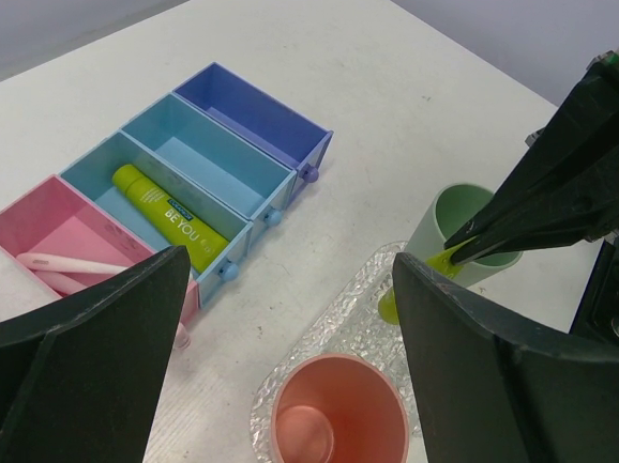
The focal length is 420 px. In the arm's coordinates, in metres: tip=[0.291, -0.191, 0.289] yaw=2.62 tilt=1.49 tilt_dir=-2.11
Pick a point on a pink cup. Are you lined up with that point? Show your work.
Pink cup: pixel (337, 414)
Where the gripper would land if lowered straight down: (235, 402)
Error right in the picture ≈ 0.082 m
Error up in the picture ≈ -0.012 m
Picture right, in the arm's axes = (cos(yaw), sin(yaw)) = (cos(2.62), sin(2.62)) = (-0.867, 0.498)
Picture up, in the arm's axes = (-sin(yaw), cos(yaw)) = (-0.498, -0.867)
Move = error right · picture right + error up · picture up = 0.082 · (-0.867, 0.498) + (-0.012) · (-0.498, -0.867) = (-0.065, 0.051) m
Target = tip + move = (0.291, -0.191) + (-0.065, 0.051) = (0.226, -0.140) m
Length of the move = √((-0.065)² + 0.051²) = 0.083 m
Lined up (within 0.02 m)? 0.083 ≥ 0.02, so no
